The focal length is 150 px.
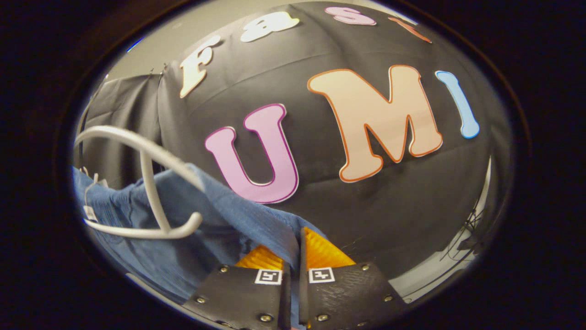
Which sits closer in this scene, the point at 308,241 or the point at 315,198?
the point at 308,241

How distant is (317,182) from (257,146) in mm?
189

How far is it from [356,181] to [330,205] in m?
0.111

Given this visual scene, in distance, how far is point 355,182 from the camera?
353 millimetres

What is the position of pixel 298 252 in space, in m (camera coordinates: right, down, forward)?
(0.004, 0.074, 0.098)

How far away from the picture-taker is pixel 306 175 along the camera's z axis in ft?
1.212

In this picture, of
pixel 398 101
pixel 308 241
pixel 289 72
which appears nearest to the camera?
pixel 308 241

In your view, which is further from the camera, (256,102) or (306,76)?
(256,102)

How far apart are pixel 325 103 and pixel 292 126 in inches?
3.91

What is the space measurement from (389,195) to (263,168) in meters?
0.365

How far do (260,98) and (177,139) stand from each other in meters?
0.415

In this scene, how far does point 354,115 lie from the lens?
0.282 m

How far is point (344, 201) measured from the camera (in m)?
0.374

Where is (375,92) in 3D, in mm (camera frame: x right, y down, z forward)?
(188, -201, 257)

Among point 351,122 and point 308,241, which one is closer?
point 308,241

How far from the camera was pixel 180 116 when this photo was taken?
0.423 meters

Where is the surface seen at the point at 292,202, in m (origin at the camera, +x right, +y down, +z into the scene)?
(-0.004, 0.108, 0.408)

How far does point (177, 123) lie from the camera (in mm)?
435

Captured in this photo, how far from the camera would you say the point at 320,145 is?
33.3cm

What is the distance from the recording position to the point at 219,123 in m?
0.385

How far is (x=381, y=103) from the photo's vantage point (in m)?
0.262

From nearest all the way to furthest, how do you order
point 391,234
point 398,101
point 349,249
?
point 398,101 → point 391,234 → point 349,249

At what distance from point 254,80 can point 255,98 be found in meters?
0.071
